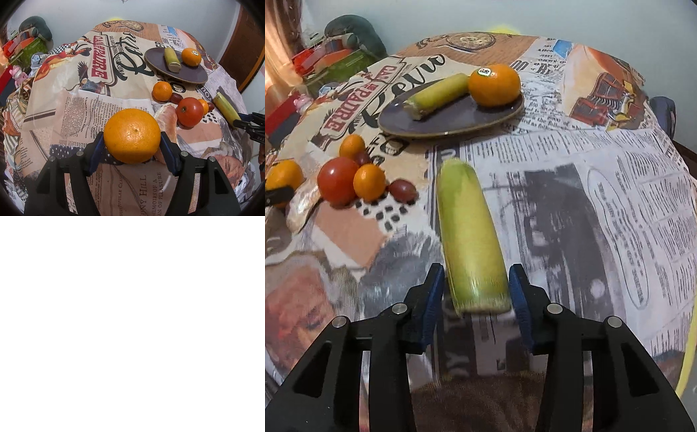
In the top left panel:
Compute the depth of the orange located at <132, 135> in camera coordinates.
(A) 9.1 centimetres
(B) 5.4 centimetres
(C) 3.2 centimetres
A
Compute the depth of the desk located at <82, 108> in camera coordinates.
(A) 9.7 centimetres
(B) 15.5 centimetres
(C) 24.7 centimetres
B
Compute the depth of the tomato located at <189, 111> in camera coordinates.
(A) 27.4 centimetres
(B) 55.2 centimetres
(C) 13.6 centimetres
C
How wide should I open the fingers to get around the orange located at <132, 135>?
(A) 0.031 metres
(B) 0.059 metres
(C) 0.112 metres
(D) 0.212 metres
B
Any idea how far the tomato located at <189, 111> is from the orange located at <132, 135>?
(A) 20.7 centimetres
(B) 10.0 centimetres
B
